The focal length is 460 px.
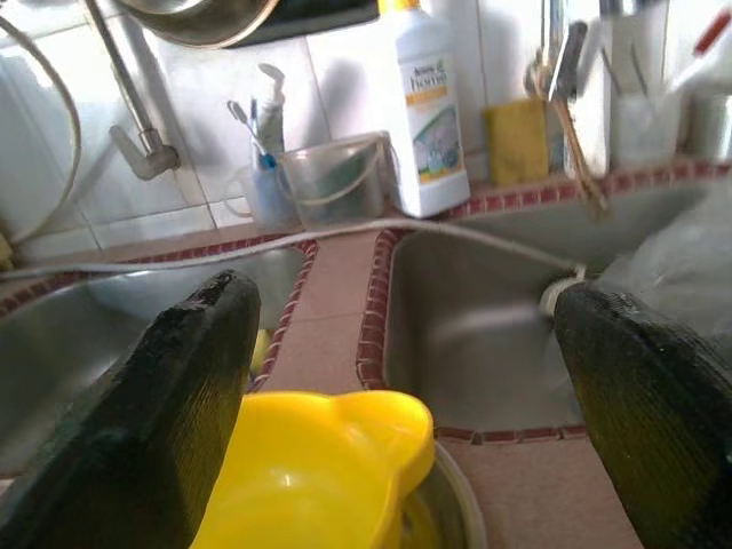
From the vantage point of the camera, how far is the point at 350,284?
0.408 m

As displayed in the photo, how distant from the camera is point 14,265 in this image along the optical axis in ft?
2.227

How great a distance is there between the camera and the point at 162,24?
0.479 m

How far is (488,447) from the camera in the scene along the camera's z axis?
22.0 centimetres

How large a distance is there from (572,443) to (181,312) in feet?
0.657

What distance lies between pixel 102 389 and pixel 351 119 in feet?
1.768

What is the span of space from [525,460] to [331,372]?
135 mm

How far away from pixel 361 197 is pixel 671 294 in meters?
0.314

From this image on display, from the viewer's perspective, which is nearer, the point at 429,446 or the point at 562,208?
the point at 429,446

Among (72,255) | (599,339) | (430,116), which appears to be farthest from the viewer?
(72,255)

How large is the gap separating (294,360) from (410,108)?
27.2 centimetres

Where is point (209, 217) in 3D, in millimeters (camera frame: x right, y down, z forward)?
(-217, -71, 640)

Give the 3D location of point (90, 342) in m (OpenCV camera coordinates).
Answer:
(-0.374, 0.101, 0.623)

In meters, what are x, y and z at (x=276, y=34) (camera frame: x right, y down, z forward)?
(-0.100, -0.262, 0.513)

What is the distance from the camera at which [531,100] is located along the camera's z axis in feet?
1.672

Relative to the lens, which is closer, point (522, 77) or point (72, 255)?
point (522, 77)

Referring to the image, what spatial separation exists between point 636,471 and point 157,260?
1.982ft

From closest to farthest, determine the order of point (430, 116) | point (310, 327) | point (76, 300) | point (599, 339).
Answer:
1. point (599, 339)
2. point (310, 327)
3. point (430, 116)
4. point (76, 300)

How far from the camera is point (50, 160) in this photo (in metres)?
0.619

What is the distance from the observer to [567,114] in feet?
1.599

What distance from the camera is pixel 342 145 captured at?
472 mm

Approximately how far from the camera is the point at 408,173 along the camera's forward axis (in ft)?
1.591

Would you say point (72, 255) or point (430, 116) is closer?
point (430, 116)
